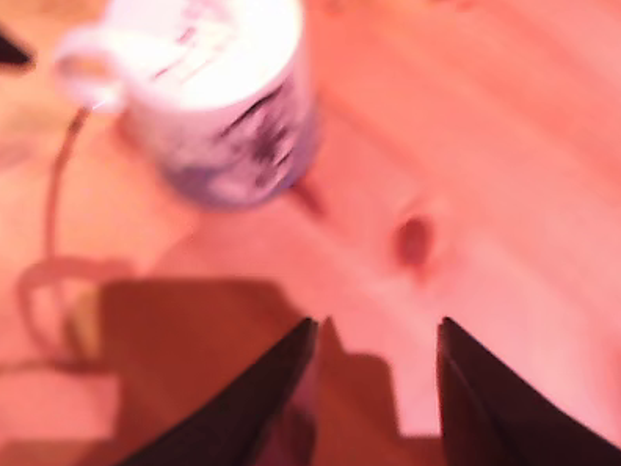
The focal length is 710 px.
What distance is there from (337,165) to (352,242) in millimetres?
38

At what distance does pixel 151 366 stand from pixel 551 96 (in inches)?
8.64

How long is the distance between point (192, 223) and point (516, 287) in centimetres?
14.4

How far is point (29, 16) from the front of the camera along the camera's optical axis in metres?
0.355

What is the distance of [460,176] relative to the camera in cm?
32.3

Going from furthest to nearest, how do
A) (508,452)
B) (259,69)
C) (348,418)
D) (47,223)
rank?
(47,223)
(348,418)
(259,69)
(508,452)

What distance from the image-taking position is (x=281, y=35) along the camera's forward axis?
0.852 feet

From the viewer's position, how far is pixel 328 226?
31.6cm

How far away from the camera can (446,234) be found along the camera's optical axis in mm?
314

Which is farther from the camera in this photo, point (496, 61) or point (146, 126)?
point (496, 61)

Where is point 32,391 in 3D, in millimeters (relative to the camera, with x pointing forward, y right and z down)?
(297, -109, 62)

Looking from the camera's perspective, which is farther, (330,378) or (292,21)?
(330,378)

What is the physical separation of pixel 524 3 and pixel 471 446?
0.302 m

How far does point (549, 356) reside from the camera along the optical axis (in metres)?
0.295

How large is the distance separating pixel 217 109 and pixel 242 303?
0.296 feet

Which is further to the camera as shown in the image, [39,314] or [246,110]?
[39,314]

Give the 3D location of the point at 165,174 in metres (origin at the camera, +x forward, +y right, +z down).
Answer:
(0.312, -0.062, -0.025)

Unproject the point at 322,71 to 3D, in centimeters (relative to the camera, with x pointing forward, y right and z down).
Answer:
(34.2, 0.6, -7.9)

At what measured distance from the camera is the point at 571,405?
0.948 ft

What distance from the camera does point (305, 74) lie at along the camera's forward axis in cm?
27.7

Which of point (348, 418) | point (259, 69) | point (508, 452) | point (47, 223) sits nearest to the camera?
point (508, 452)

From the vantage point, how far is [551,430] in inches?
3.52

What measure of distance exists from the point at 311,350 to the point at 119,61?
0.175 meters
